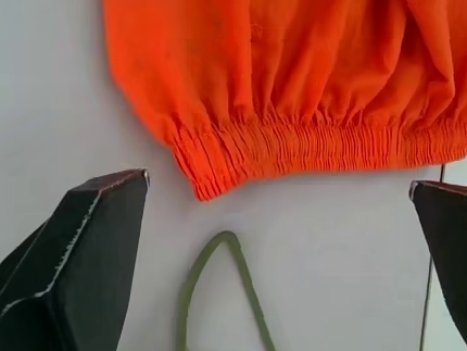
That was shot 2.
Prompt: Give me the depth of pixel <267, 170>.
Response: Roughly 17.9 centimetres from the viewpoint.

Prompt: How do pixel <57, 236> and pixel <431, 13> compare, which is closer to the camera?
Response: The nearer one is pixel <57, 236>.

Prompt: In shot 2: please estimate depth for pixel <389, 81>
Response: I'd estimate 20.3 centimetres.

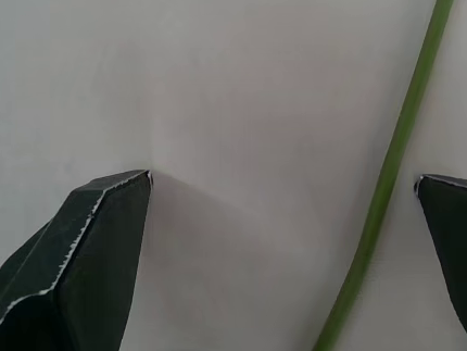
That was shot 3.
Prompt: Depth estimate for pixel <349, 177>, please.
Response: That's 10.2 centimetres.

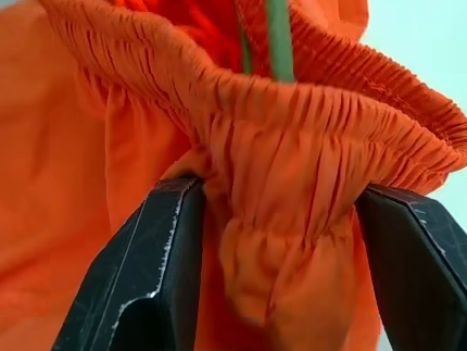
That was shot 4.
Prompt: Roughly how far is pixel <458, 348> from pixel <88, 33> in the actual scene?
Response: Roughly 10.2 centimetres.

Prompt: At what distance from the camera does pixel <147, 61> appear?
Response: Its depth is about 9.5 centimetres.

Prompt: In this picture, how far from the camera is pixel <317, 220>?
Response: Its depth is about 8.4 centimetres.

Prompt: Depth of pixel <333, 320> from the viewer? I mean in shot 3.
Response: Around 9.8 centimetres.

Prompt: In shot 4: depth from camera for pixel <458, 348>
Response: Pixel <458, 348> sits about 6.3 centimetres away.

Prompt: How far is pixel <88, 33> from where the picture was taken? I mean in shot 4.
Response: About 10.6 centimetres from the camera.

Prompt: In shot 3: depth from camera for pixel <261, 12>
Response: The depth is 11.1 centimetres.

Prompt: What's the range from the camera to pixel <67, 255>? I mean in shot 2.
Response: That's 6.3 centimetres.

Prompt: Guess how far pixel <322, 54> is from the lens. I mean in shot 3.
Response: 10.8 centimetres.

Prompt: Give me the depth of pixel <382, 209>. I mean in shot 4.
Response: Estimated at 8.3 centimetres.

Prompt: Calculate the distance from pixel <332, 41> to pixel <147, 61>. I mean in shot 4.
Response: Approximately 4.3 centimetres.

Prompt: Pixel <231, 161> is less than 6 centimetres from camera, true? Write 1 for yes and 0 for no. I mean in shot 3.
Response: 0

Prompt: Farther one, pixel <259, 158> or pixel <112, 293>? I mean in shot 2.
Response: Pixel <259, 158> is the more distant one.

